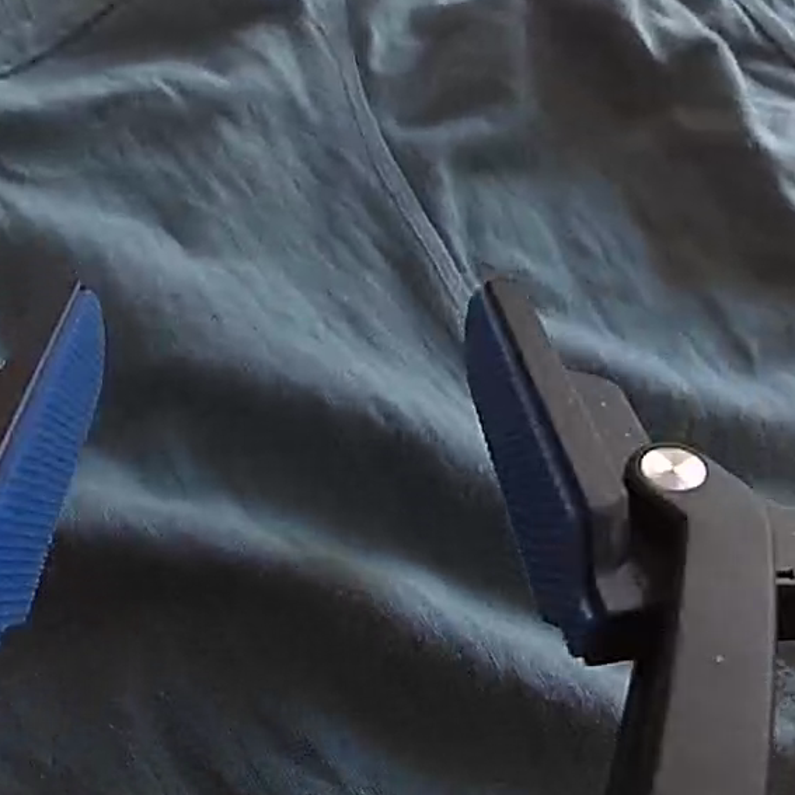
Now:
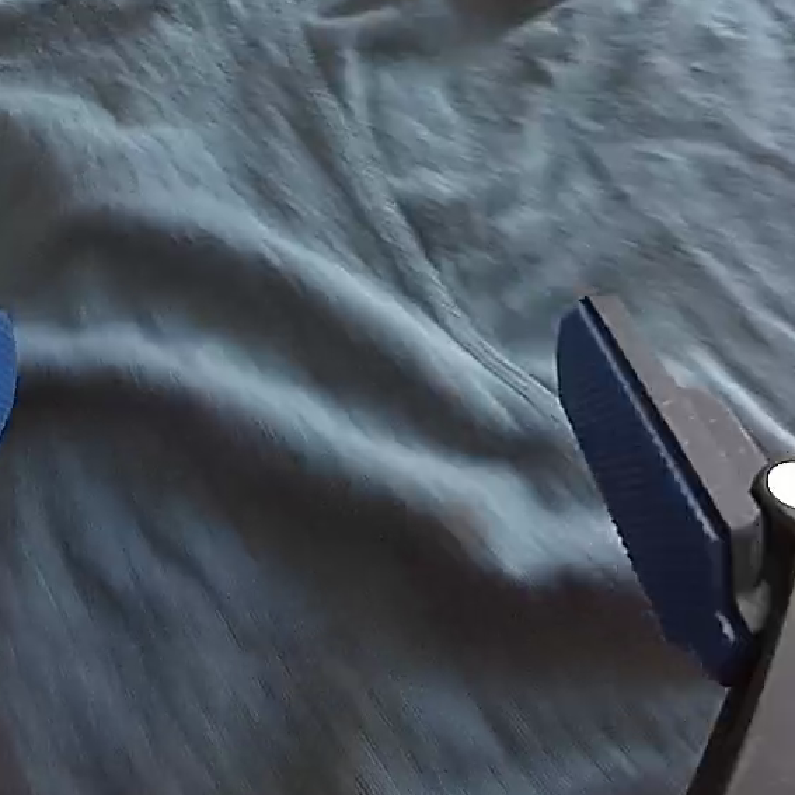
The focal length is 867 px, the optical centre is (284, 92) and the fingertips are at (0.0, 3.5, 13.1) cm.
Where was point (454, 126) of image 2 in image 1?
[557, 256]
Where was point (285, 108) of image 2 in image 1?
[375, 234]
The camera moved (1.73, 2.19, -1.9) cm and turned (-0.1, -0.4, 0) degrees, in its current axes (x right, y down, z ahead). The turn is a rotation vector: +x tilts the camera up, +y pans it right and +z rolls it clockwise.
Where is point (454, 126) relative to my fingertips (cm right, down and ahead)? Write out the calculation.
Same point in image 1: (557, 256)
Lens distortion: small
Corrected for the turn = (557, 256) rotated by (0.1, 0.4, 0) degrees = (564, 255)
Shift in y = 255 - 126 = 129 px
Pixels from centre = 255 - 92 = 163 px
Depth = (focal length * move down - pixels from centre * move ahead) / shift = (867 * 2.19 - 163 * (-1.9)) / 129 = (1898.73 - (-309.7)) / 129 = 2208.43 / 129 = 17.1 cm
Right of the camera = (x - centre x) * depth / focal length = (454 - 284) * 17.1 / 867 = 3.4 cm
Down from the camera = (y - centre y) * depth / focal length = (126 - 92) * 17.1 / 867 = 0.7 cm
From the fingertips = (right, down, depth) - fingertips = (3.4, 0.7, 17.1) - (0.0, 3.5, 13.1) = (3.4, -2.8, 4.0) cm
Would closing now pinch that exact spot? no
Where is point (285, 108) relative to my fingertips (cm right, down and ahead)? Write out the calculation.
Same point in image 1: (375, 234)
Lens distortion: small
Corrected for the turn = (375, 234) rotated by (0.1, 0.4, 0) degrees = (381, 233)
Shift in y = 233 - 108 = 125 px
Pixels from centre = 233 - 92 = 141 px
Depth = (focal length * move down - pixels from centre * move ahead) / shift = (867 * 2.19 - 141 * (-1.9)) / 125 = (1898.73 - (-267.9)) / 125 = 2166.63 / 125 = 17.3 cm
Right of the camera = (x - centre x) * depth / focal length = (285 - 284) * 17.3 / 867 = 0.0 cm
Down from the camera = (y - centre y) * depth / focal length = (108 - 92) * 17.3 / 867 = 0.3 cm
From the fingertips = (right, down, depth) - fingertips = (0.0, 0.3, 17.3) - (0.0, 3.5, 13.1) = (0.0, -3.2, 4.2) cm
Would closing now pinch that exact spot? no
